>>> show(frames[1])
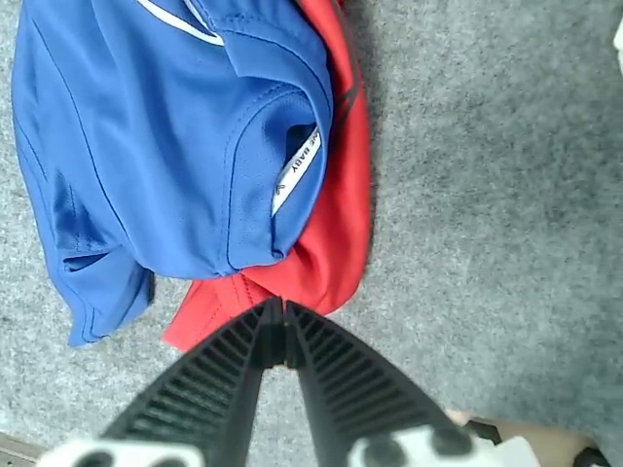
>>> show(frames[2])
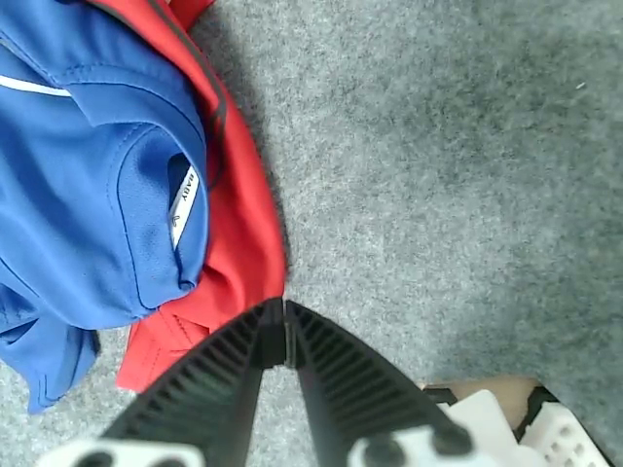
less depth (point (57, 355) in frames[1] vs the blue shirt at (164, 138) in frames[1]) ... blue shirt at (164, 138) in frames[1]
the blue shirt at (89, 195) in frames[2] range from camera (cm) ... 18.6
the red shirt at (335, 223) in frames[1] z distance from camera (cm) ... 20.8
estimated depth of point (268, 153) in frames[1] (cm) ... 18.4
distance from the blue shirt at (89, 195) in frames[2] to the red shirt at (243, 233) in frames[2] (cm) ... 6.8
